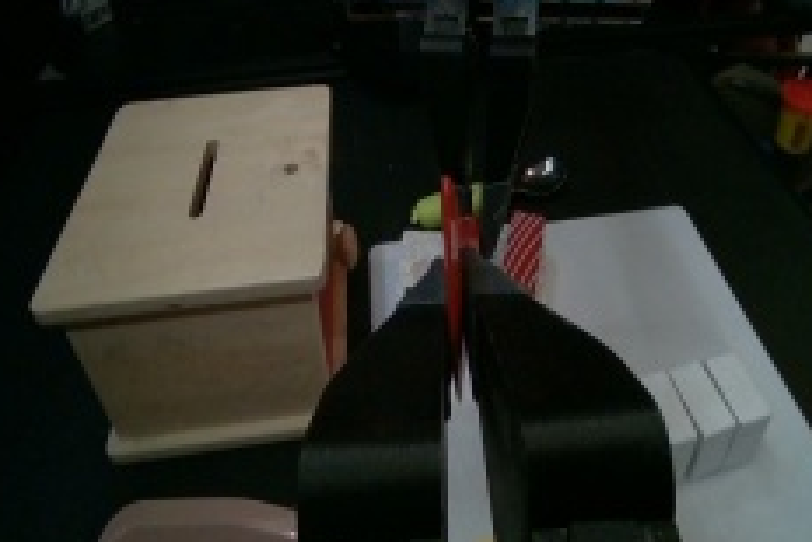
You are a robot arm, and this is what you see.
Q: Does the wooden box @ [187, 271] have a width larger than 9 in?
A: no
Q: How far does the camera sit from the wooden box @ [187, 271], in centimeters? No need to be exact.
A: 28 cm, roughly.
